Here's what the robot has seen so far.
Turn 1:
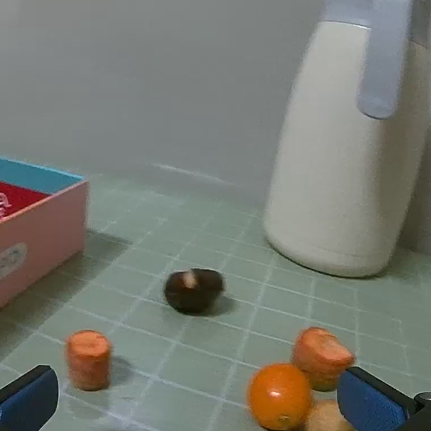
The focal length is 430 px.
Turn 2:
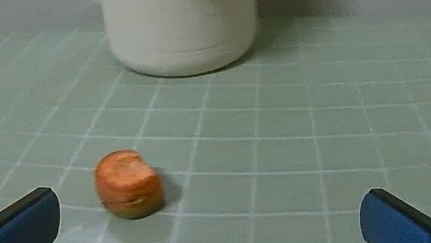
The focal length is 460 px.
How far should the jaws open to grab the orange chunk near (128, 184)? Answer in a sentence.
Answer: The physical width of the orange chunk near (128, 184) comes out to 1.3 in.
